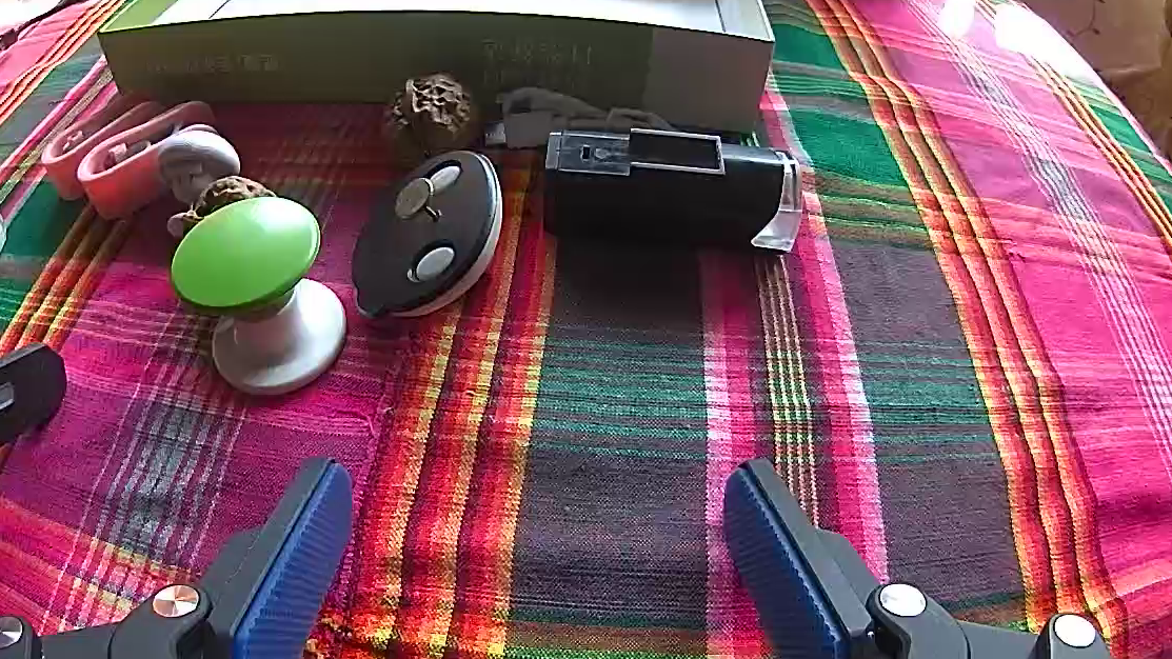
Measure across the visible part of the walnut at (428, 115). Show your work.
Physical size ≈ 2.6 cm
Edge pixels: (383, 130), (474, 102)
Size in the image = √((474 - 383)² + (130 - 102)²) = 95 px
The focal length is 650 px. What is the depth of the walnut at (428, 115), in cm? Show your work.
Depth = focal length · physical size / size in the image = 650 · 2.6 / 95 = 17.8 cm
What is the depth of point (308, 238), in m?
0.125
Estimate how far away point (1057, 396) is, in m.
0.131
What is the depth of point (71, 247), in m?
0.167
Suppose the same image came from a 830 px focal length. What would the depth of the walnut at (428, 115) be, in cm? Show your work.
Depth = focal length · physical size / size in the image = 830 · 2.6 / 95 = 22.7 cm
